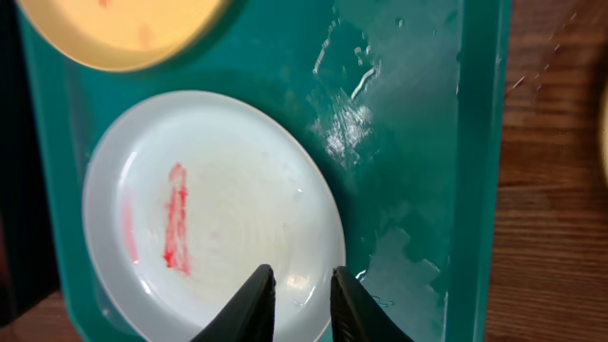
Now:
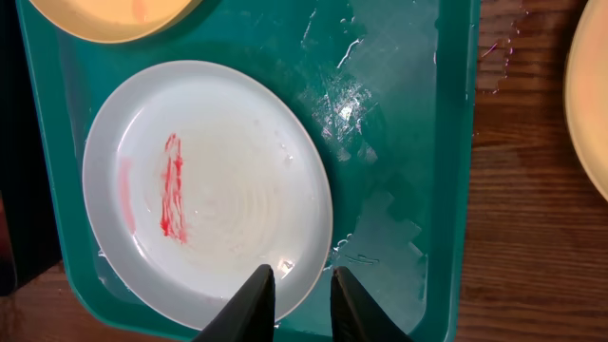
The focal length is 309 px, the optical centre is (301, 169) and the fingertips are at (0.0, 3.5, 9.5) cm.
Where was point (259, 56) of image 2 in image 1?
[269, 86]
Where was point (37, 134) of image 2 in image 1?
[38, 159]
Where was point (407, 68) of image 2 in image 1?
[426, 102]
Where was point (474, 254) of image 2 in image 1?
[498, 300]
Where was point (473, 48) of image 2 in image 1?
[500, 82]
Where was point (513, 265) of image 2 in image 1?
[541, 314]
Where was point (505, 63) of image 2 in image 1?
[534, 98]
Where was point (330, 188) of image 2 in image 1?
[342, 224]
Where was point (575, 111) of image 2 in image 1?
out of view
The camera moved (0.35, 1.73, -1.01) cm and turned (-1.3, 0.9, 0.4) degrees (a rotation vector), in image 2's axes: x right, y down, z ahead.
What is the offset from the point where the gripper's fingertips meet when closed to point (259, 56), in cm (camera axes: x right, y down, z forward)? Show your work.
Match in image 1: (269, 86)
Lens distortion: small
Corrected for the turn = (269, 86) rotated by (1.3, -0.9, -0.4) degrees = (263, 79)
Shift in y = 79 − 56 = 23 px
Pixels from centre = 79 − 169 = -90 px
Depth = (focal length × move down − pixels from centre × move ahead) ÷ shift = (309 × 1.73 − (-90) × (-1.01)) ÷ 23 = (534.57 − 90.9) ÷ 23 = 443.67 ÷ 23 = 19.3 cm
Right of the camera = (x − centre x) × depth ÷ focal length = (259 − 301) × 19.3 ÷ 309 = -2.6 cm
Down from the camera = (y − centre y) × depth ÷ focal length = (56 − 169) × 19.3 ÷ 309 = -7.1 cm
Offset = (right, down, depth) − fingertips = (-2.6, -7.1, 19.3) − (0.0, 3.5, 9.5) = (-2.6, -10.6, 9.8) cm
Between the fingers? no
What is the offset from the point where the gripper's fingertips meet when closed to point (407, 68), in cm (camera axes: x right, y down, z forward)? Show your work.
Match in image 1: (426, 102)
Lens distortion: small
Corrected for the turn = (426, 102) rotated by (1.3, -0.9, -0.4) degrees = (421, 94)
Shift in y = 94 − 68 = 26 px
Pixels from centre = 94 − 169 = -75 px
Depth = (focal length × move down − pixels from centre × move ahead) ÷ shift = (309 × 1.73 − (-75) × (-1.01)) ÷ 26 = (534.57 − 75.75) ÷ 26 = 458.82 ÷ 26 = 17.6 cm
Right of the camera = (x − centre x) × depth ÷ focal length = (407 − 301) × 17.6 ÷ 309 = 6.0 cm
Down from the camera = (y − centre y) × depth ÷ focal length = (68 − 169) × 17.6 ÷ 309 = -5.8 cm
Offset = (right, down, depth) − fingertips = (6.0, -5.8, 17.6) − (0.0, 3.5, 9.5) = (6.0, -9.3, 8.1) cm
Between the fingers? no
